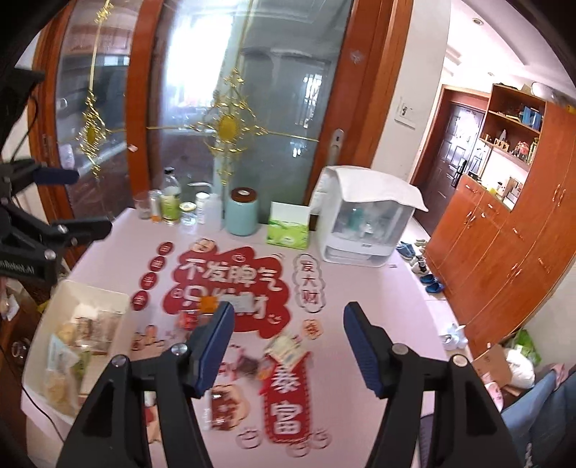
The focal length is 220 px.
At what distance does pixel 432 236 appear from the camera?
1.991 metres

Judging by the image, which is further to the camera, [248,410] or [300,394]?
[300,394]

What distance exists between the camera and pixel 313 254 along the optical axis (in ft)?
2.342

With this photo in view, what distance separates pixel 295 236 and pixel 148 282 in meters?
0.455

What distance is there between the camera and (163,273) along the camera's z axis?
1.743ft

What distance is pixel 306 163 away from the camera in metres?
0.696

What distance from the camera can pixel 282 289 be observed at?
57.4 cm

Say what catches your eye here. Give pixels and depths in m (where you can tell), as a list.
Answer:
- clear plastic box (119, 299)
- teal canister (243, 212): 0.663 m
- glass door (252, 108)
- white cloth-covered organizer (364, 223): 0.612 m
- green tissue box (288, 230): 0.683 m
- pink printed tablecloth (378, 281): 0.664 m

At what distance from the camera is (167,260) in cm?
56.8

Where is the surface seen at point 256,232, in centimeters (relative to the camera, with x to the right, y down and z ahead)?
(-11.0, -5.3, 74.7)

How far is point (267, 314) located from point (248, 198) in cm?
34.8

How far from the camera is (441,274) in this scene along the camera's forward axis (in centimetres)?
180.9

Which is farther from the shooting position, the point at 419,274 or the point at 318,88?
the point at 419,274

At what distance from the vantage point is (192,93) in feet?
1.699

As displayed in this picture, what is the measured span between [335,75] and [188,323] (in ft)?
2.510

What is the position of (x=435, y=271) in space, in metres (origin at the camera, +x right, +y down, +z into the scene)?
(1.510, 0.250, 1.908)

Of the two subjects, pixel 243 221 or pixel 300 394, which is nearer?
pixel 300 394

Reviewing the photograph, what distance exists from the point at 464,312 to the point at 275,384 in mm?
1913
